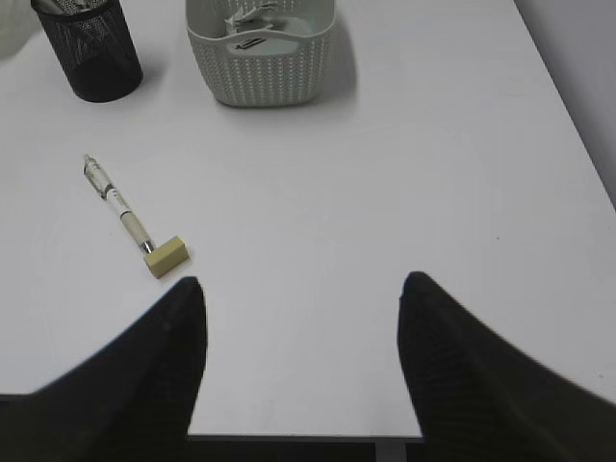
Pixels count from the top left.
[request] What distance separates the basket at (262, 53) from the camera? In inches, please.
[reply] Approximately 17.2 inches.
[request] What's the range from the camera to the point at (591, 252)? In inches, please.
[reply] Approximately 15.6 inches.
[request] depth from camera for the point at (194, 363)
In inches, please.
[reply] Approximately 4.3 inches.
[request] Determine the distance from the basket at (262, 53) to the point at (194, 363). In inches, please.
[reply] Approximately 14.8 inches.
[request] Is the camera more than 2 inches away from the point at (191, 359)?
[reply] Yes.
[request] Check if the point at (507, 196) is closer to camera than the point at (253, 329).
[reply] No.
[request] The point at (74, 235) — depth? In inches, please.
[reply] Approximately 15.9 inches.
